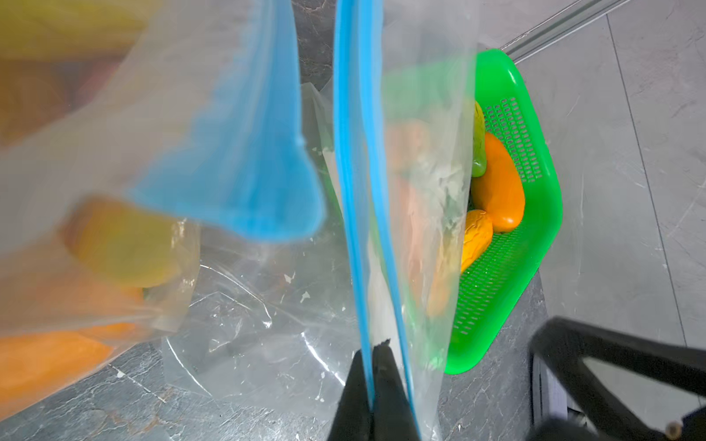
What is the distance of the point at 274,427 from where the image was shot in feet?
0.883

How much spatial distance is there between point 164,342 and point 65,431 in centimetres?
6.3

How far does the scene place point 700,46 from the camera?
40.7 cm

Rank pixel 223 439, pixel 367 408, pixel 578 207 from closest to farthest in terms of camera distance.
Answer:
1. pixel 367 408
2. pixel 223 439
3. pixel 578 207

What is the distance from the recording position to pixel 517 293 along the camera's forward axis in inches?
12.73

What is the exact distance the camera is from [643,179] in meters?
0.482

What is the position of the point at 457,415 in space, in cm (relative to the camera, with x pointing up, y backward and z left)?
(-23.6, -39.0, -13.7)

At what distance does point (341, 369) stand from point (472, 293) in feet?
0.539

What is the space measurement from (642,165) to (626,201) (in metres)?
0.065

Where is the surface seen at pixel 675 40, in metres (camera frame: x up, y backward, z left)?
(0.276, -0.429, -0.529)

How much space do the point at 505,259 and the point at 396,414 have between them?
36.2 cm

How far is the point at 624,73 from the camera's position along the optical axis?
0.485 metres

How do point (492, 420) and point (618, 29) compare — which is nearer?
point (492, 420)

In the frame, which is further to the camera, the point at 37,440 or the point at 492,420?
the point at 492,420

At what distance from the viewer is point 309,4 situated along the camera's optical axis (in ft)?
1.091

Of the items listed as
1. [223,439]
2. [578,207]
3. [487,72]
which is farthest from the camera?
[578,207]

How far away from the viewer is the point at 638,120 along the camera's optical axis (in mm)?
479

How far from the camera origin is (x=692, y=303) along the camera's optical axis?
1.483ft

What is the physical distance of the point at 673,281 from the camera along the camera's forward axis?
1.535ft

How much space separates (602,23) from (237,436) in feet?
2.617

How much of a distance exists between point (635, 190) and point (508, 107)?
0.977 feet

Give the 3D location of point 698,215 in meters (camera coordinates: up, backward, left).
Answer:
(0.007, -0.433, -0.555)

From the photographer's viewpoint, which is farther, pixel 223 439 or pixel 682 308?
pixel 682 308
